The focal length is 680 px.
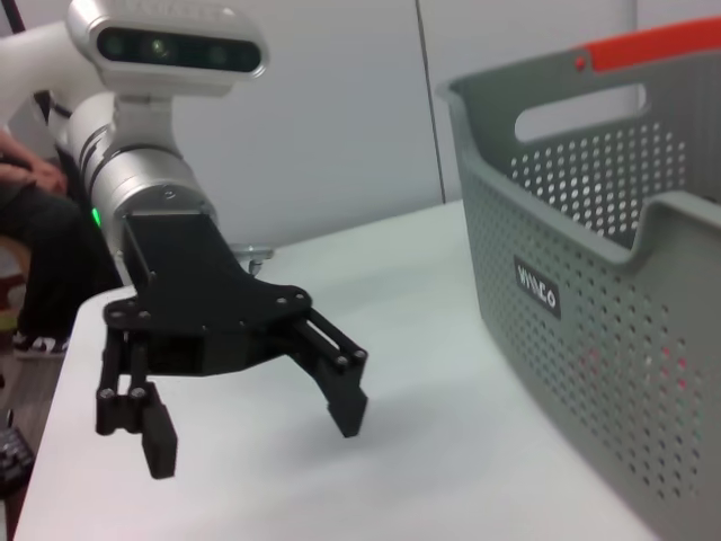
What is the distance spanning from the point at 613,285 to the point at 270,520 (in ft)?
0.776

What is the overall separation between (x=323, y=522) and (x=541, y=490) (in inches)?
4.86

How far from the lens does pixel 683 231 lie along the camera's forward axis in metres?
0.241

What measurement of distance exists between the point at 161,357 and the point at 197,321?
2.3cm

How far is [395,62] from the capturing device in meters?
0.728

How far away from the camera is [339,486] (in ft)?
1.356

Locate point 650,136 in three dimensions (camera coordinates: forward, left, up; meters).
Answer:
(0.552, -0.227, 0.110)

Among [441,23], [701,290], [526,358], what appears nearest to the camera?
[701,290]

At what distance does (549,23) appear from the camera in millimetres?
748

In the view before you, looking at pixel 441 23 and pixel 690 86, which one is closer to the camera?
pixel 690 86

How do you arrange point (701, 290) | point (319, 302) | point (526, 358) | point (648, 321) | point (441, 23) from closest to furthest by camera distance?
point (701, 290), point (648, 321), point (526, 358), point (319, 302), point (441, 23)

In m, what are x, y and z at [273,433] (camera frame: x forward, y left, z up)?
(0.471, 0.065, -0.109)

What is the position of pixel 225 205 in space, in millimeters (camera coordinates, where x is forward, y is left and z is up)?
(761, 157, 77)

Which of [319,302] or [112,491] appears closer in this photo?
[112,491]

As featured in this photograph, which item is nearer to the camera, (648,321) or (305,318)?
(648,321)

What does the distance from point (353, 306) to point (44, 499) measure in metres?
0.280

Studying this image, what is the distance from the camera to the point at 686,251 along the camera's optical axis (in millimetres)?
243

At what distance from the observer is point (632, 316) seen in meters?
0.294

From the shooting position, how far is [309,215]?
30.87 inches

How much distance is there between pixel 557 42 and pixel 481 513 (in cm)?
56.5

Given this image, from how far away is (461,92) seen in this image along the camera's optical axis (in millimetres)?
496

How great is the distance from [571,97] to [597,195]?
8.6 cm

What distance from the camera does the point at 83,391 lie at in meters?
0.564
